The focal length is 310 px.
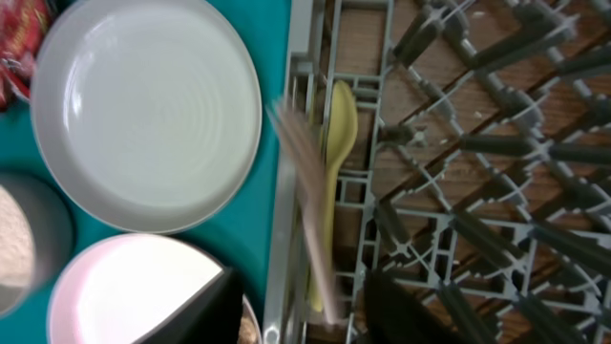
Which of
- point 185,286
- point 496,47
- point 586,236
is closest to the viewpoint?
point 496,47

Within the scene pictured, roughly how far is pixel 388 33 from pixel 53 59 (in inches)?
9.96

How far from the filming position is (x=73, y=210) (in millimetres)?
269

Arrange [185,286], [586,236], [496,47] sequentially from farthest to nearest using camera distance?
[185,286]
[586,236]
[496,47]

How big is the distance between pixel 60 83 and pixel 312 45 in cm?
22.7

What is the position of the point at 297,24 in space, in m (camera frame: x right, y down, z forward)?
(-0.002, -0.063, 0.133)

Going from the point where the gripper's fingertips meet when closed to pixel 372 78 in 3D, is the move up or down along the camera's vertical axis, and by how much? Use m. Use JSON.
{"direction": "up", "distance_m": 0.097}

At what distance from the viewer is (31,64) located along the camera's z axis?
0.235 meters

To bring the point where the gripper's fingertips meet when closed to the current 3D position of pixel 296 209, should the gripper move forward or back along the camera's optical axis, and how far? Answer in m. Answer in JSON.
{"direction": "forward", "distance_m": 0.055}

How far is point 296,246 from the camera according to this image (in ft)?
0.517

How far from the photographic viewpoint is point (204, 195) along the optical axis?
0.249 metres

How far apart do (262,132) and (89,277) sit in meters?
0.194

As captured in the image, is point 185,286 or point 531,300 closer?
point 531,300

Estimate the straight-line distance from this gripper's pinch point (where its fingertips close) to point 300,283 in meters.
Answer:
0.092

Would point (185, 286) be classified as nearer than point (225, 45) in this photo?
No

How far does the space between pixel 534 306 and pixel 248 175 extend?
223mm

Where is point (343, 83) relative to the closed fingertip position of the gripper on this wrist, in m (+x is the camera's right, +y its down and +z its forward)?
(0.026, -0.091, 0.105)

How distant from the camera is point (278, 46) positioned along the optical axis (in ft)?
0.758

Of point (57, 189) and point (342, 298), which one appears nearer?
point (342, 298)

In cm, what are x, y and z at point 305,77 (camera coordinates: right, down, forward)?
(0.1, -4.6, 15.2)

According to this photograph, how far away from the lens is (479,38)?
0.676 feet

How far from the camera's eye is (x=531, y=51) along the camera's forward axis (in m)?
0.148

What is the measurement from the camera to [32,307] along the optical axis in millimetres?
287

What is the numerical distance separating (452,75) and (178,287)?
271 mm

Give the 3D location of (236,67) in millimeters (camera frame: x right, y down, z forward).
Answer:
(-50, -78, 233)

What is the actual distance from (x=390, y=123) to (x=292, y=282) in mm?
131

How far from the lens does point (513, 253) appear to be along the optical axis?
0.696ft
